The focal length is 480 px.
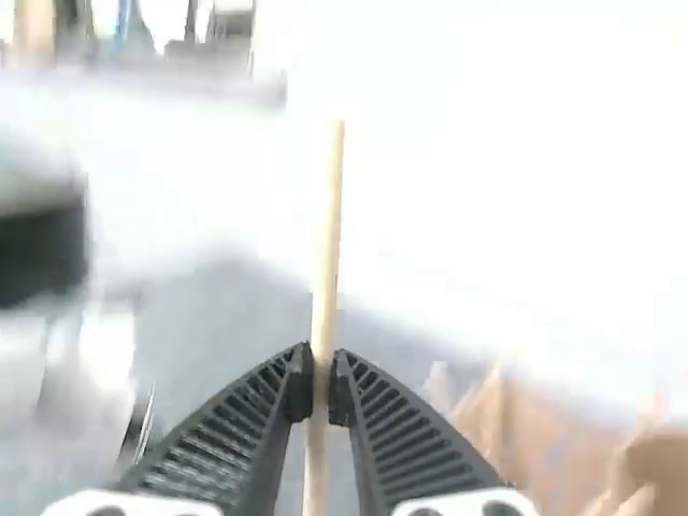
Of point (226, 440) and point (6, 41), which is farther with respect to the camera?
point (6, 41)

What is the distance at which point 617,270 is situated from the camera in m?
0.467

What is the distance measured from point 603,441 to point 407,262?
0.278m

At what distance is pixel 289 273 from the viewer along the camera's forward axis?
2.107 ft

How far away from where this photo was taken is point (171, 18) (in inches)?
31.49

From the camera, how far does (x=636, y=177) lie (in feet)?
1.417

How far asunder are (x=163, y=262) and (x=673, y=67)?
59.8 centimetres

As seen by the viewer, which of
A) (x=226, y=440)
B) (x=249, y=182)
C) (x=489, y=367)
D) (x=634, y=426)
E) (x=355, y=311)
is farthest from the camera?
(x=249, y=182)

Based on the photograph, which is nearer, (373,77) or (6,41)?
(373,77)

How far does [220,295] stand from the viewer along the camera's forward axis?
23.14 inches

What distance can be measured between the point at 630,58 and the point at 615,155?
81 mm

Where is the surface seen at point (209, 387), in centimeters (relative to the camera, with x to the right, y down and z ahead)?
(-13.6, 12.0, 45.2)

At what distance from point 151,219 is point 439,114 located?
0.532m

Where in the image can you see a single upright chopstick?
(328,215)

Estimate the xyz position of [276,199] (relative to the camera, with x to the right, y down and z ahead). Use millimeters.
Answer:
(-114, -85, 703)

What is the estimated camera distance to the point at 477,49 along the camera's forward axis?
0.479 m

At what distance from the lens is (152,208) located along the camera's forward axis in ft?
2.681

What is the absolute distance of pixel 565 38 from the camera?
1.409 ft
